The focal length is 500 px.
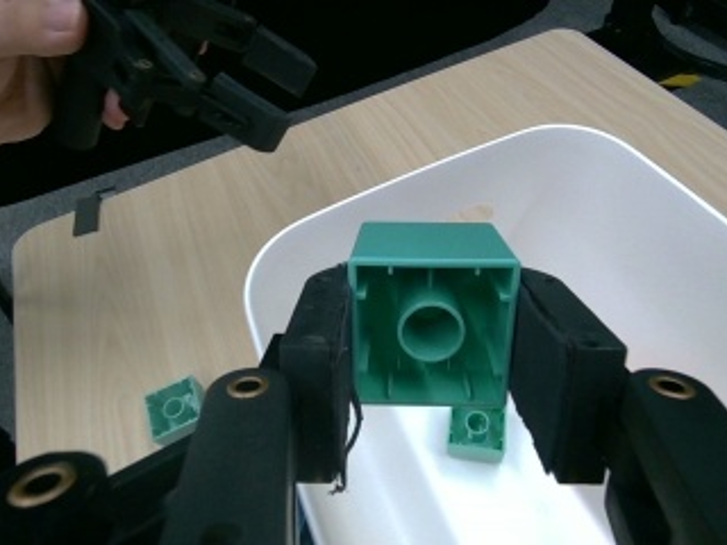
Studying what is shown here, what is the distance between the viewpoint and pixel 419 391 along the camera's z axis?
9.6 cm

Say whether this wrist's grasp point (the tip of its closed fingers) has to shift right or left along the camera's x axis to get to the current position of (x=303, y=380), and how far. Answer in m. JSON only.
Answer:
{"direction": "left", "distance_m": 0.023}

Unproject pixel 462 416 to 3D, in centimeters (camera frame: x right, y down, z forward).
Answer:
(5.7, 8.3, 28.0)

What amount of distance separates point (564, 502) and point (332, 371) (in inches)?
9.75

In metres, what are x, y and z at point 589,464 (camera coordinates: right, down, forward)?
(0.035, 0.030, 0.075)

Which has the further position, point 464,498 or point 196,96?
point 464,498

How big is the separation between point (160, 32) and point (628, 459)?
0.25m

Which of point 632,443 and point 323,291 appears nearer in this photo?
point 632,443

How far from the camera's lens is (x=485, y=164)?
0.753 feet

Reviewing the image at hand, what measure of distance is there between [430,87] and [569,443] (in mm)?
477

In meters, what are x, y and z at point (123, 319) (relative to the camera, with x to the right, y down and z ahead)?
(-0.180, 0.035, 0.380)

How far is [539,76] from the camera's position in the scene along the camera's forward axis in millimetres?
486

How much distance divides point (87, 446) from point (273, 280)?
21.0cm

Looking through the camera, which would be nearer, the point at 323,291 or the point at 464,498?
the point at 323,291

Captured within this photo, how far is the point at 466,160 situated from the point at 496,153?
0.052 feet

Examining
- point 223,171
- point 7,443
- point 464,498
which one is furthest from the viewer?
point 7,443

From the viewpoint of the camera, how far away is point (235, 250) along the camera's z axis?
40.5cm

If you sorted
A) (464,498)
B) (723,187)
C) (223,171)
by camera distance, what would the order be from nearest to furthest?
(464,498) → (723,187) → (223,171)

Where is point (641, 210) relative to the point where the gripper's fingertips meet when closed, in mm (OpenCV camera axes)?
(112, -35, 105)

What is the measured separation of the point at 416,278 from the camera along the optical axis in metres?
0.10

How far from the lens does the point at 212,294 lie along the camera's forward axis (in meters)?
0.38

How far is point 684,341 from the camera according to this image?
0.738 ft

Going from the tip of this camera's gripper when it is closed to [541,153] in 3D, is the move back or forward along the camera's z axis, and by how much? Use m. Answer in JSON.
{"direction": "forward", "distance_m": 0.123}

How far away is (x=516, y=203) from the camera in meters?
0.26

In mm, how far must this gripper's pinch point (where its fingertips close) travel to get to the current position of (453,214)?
141

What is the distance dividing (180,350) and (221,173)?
0.18 metres

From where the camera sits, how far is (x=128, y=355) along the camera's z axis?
361mm
